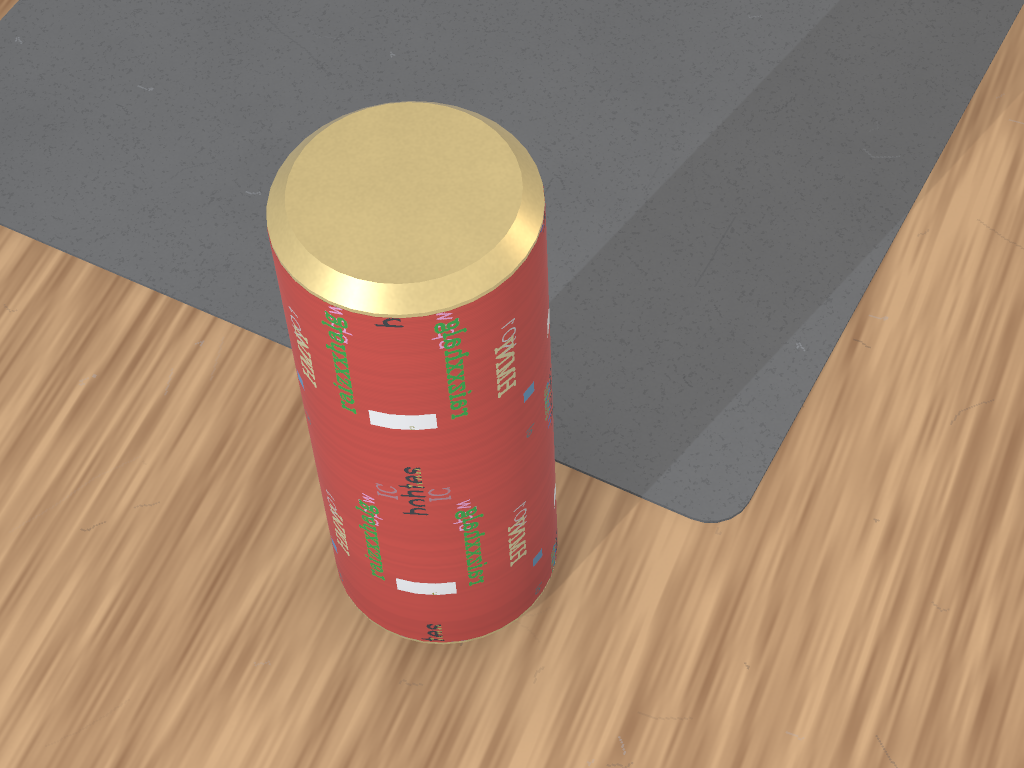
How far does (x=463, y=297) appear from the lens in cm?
38.4

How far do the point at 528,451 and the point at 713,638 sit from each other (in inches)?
3.13

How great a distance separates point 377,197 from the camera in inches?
15.53

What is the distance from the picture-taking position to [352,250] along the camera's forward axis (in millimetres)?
387

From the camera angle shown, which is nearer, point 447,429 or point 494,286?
point 494,286

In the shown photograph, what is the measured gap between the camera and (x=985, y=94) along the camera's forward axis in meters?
0.584

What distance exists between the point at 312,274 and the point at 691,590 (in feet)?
0.498

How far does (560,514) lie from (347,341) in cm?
13.0

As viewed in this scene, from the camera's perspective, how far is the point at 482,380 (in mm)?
406

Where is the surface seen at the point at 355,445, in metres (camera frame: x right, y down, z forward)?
(-0.032, 0.012, 0.424)

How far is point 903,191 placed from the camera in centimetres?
56.4

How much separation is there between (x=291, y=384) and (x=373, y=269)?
0.510 feet

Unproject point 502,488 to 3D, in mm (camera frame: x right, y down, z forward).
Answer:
(-2, 22, 441)

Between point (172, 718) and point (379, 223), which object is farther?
point (172, 718)

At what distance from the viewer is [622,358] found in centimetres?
53.5

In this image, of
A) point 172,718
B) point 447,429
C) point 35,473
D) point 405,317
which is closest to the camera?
point 405,317

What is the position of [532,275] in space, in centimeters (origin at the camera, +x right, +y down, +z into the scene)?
(0.4, -2.1, 39.8)

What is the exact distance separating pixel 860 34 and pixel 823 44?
0.011m

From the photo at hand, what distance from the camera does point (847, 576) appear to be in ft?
1.630

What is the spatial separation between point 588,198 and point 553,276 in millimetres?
28

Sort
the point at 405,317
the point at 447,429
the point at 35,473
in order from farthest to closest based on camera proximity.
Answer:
the point at 35,473
the point at 447,429
the point at 405,317

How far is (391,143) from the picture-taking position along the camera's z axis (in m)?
0.402
